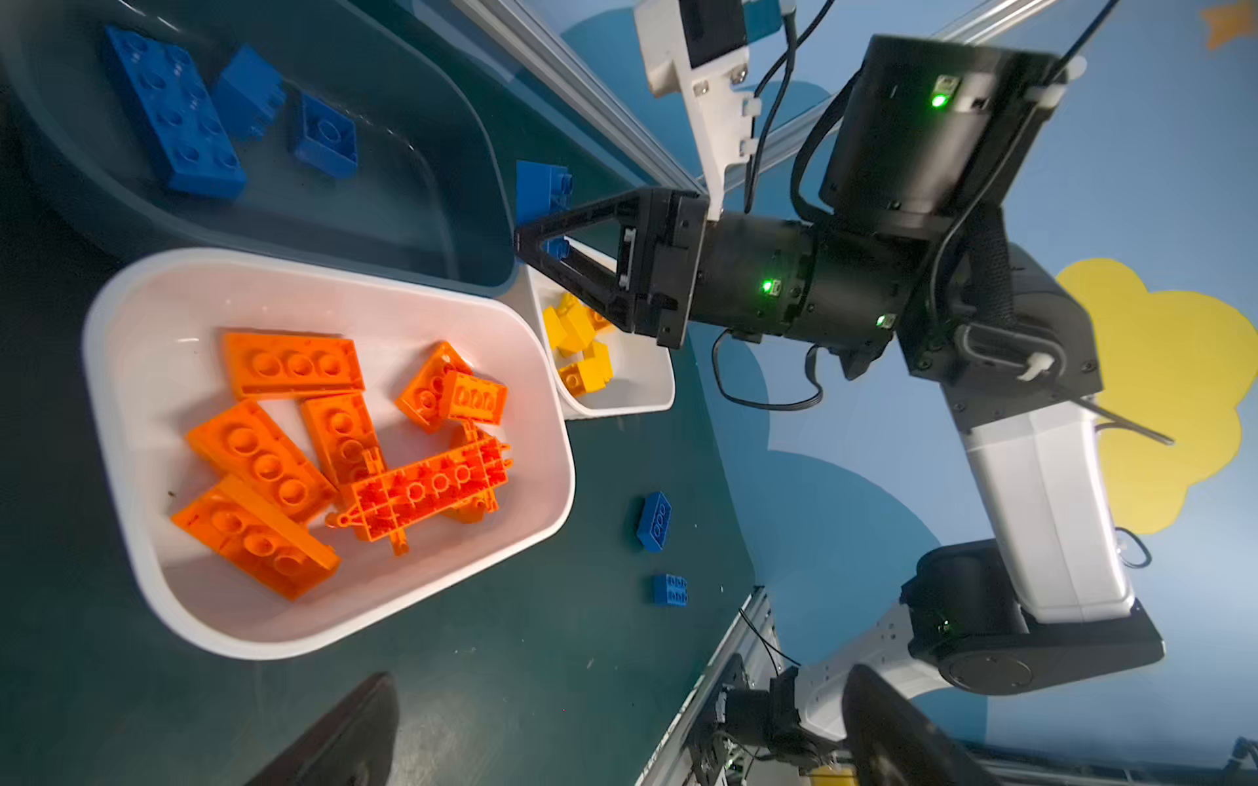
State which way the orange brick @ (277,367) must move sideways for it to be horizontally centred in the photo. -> right
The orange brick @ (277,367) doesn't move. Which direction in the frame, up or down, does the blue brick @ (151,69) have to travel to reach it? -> down
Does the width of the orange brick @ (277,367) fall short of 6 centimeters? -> yes
